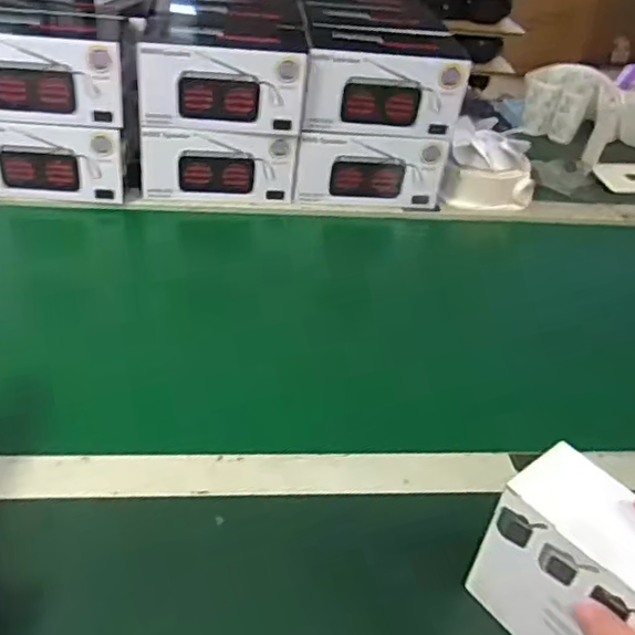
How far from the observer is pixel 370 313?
3.681 ft

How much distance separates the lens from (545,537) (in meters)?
0.41

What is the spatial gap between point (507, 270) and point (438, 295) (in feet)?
0.39

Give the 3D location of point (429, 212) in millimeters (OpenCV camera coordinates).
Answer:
(150, -141, 899)

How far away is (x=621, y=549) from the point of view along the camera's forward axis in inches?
15.78

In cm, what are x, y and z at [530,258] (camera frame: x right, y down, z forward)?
(29.6, -8.4, 95.2)

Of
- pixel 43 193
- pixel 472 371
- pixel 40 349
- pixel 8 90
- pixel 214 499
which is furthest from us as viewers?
pixel 472 371

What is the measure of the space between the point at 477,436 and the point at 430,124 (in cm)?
55.0

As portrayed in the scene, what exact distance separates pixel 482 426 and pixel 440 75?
0.59 m

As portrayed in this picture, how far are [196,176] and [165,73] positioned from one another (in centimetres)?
13.6

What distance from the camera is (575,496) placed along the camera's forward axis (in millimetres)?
421

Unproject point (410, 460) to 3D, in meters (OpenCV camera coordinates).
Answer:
(0.076, 0.116, 0.568)

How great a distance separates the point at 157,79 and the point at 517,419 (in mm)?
764

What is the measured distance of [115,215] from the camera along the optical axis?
2.729 feet

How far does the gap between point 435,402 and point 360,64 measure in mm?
596

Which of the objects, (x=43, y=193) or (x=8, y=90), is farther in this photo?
(x=43, y=193)

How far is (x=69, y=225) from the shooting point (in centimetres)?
82.8

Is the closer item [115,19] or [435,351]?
[115,19]

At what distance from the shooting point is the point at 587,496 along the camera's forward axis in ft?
1.39

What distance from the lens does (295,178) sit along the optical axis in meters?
0.84

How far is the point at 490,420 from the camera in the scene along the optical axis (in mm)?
1127

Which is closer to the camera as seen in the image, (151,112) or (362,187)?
(151,112)

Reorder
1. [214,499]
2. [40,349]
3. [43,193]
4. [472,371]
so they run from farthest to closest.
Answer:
[472,371]
[40,349]
[43,193]
[214,499]
